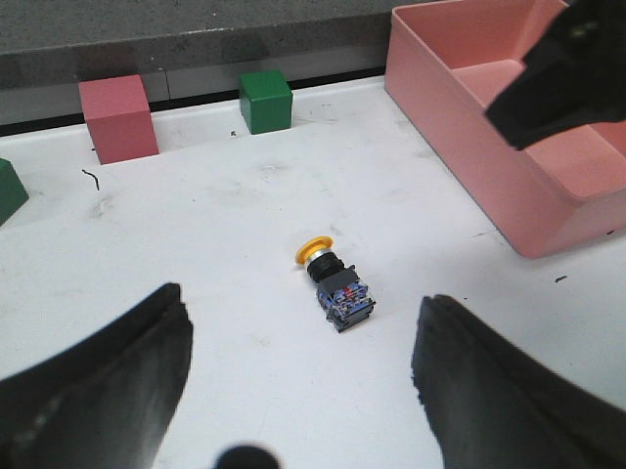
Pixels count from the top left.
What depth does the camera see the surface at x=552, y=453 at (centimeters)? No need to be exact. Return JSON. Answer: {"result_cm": 7}
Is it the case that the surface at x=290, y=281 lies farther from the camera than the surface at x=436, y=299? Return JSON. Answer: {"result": true}
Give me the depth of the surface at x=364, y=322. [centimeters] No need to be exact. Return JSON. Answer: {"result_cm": 41}
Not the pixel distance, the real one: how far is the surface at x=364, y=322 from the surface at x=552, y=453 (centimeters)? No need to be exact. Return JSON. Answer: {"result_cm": 35}
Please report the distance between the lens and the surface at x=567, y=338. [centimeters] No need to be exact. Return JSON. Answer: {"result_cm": 42}
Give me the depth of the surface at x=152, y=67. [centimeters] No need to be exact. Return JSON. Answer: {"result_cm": 51}
